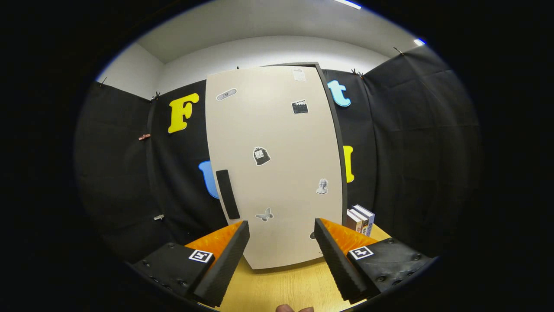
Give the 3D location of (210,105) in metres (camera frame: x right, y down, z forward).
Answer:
(-0.167, -0.155, 0.289)

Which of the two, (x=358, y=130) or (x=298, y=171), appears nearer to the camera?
(x=298, y=171)

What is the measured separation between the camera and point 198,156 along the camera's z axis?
75.6 centimetres

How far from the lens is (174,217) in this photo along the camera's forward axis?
27.53 inches

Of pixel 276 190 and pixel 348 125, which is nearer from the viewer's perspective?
pixel 276 190

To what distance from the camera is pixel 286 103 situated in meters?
0.32

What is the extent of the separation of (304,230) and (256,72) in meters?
0.51

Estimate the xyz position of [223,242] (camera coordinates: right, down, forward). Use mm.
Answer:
(-47, 77, 94)

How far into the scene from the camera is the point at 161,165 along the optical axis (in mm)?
698

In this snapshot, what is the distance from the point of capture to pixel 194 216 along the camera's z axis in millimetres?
738

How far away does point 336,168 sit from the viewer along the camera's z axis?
343 millimetres

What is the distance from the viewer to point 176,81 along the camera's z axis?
762mm

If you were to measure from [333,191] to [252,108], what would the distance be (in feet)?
1.02

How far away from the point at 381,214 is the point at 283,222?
914 mm

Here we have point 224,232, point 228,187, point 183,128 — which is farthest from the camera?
point 183,128

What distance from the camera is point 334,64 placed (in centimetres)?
77.0

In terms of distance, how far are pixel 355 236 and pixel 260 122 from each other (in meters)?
0.30

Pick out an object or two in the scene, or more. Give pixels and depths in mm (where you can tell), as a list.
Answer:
- wooden table (281, 286)
- black vertical handle (227, 194): 298 mm
- tall beige shoe cabinet (277, 173): 323 mm
